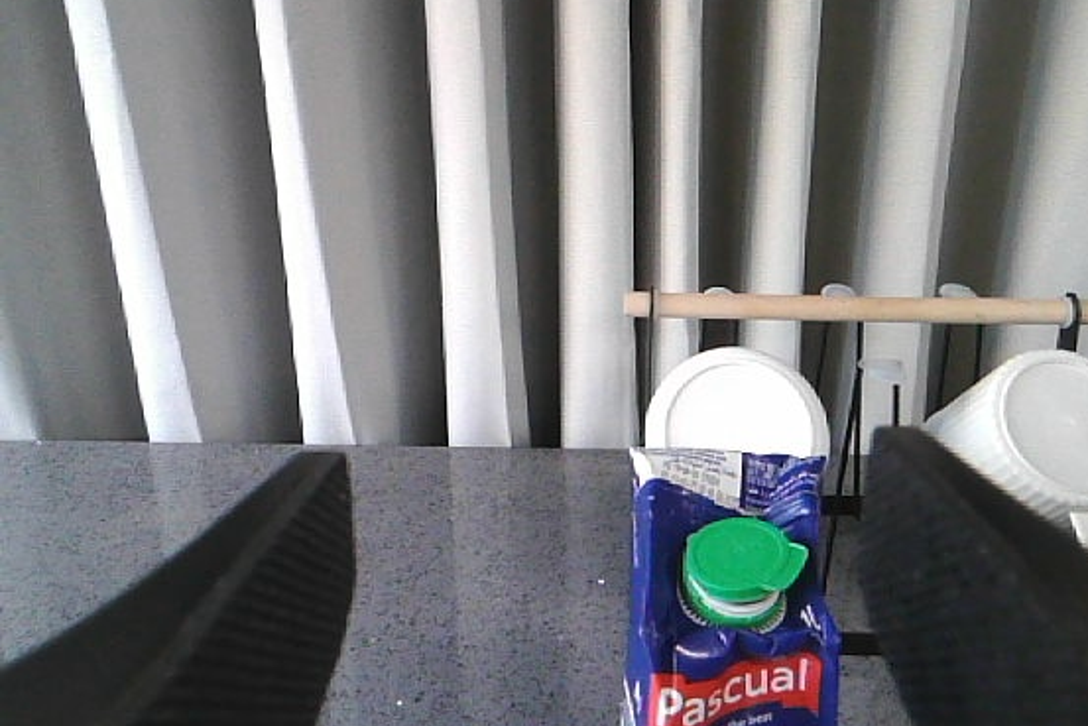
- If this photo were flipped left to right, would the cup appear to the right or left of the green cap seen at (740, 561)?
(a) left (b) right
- a
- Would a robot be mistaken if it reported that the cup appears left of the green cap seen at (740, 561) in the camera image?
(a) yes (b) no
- a
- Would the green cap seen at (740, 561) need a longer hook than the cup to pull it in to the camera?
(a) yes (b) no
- b
